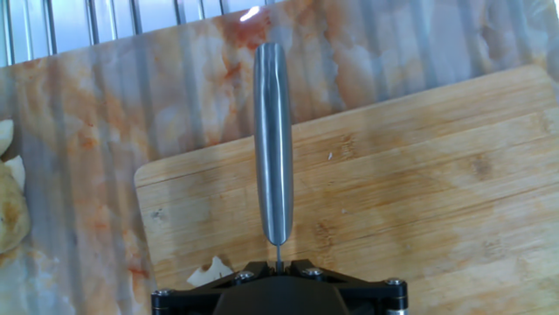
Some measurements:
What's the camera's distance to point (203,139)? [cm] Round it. 34 centimeters
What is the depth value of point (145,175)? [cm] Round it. 32 centimeters
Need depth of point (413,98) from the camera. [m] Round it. 0.31 meters
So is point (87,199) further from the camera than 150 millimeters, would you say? yes
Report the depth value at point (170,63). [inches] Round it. 14 inches
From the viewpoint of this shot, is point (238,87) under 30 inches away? yes
